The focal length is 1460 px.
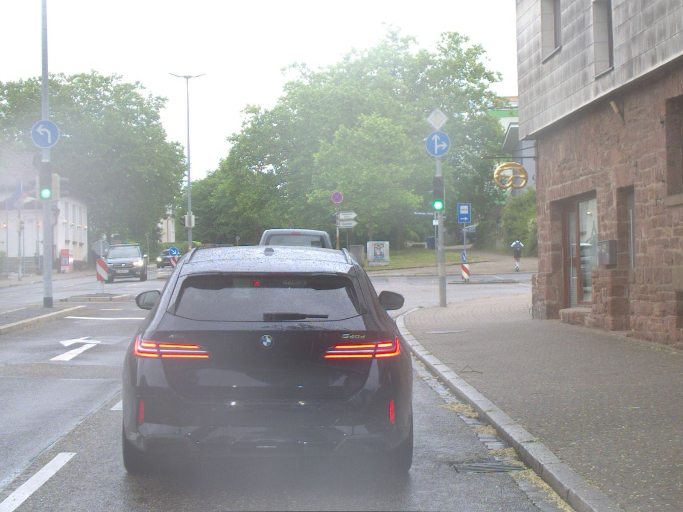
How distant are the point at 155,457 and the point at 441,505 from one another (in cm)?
172

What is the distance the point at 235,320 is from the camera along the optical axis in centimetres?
869

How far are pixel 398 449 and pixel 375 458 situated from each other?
5.8 inches

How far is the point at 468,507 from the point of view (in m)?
8.57

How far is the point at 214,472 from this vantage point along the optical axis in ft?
28.3

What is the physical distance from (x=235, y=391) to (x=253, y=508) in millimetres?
686

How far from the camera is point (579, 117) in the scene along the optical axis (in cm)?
2324

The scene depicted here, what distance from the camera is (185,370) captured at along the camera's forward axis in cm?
859

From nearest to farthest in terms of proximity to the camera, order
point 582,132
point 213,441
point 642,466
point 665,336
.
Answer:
point 213,441, point 642,466, point 665,336, point 582,132

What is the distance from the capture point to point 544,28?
1003 inches

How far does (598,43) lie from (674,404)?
975cm

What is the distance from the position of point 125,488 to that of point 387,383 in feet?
5.51

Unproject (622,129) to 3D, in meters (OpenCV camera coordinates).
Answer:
(4.08, -1.82, 21.29)

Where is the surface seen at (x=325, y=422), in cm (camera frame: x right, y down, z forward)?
(-9, 97, 861)

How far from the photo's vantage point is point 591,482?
9.07m

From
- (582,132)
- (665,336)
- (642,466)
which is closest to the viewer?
(642,466)

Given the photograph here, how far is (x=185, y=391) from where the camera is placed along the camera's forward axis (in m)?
8.66

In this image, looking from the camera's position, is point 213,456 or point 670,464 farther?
point 670,464

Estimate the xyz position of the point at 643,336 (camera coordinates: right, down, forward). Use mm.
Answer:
(4079, 1072, 19808)

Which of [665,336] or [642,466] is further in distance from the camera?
[665,336]

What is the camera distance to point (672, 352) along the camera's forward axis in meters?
17.7

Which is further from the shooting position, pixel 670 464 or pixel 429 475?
pixel 670 464

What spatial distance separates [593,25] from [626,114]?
1.65 meters
